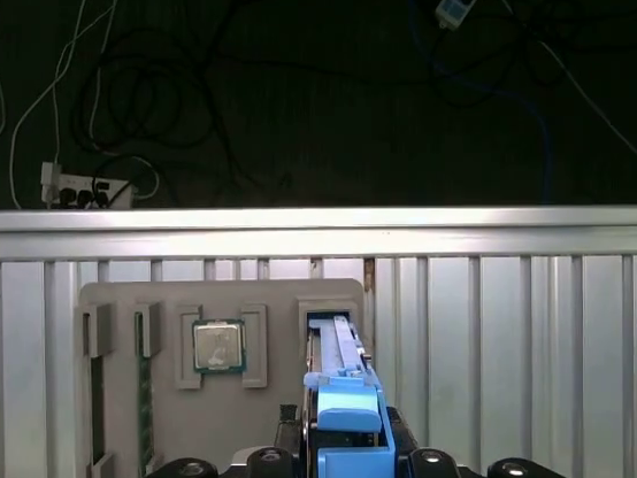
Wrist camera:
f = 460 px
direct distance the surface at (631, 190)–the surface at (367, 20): 0.842 metres.
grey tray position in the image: (283, 300)
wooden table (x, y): No wooden table visible.
